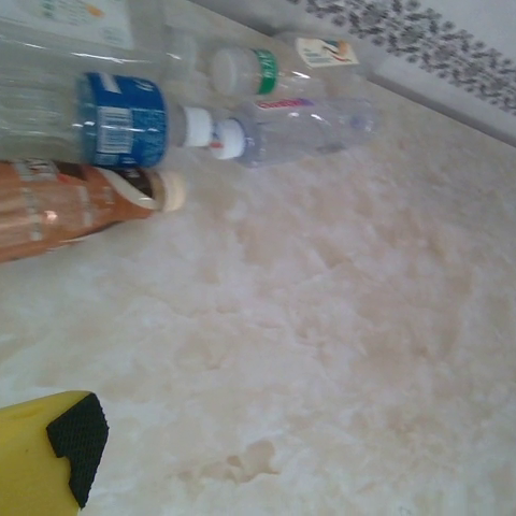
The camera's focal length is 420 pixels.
[request] How deep is the bottle @ (33, 206) relative to the fingertips, in the gripper's pointing direction?
[reply] 15.4 cm
[request] to point at the blue label @ (129, 102) how must the gripper move in left right and up down
[reply] left: 12.0 cm / up: 4.4 cm
[request] Forward distance along the gripper's pointing direction, fingertips to the blue label @ (129, 102)?
[reply] 22.6 cm
[request] Could you work out how far sideways the hand must move to line up with the bottle @ (33, 206)?
[reply] left: 15.6 cm
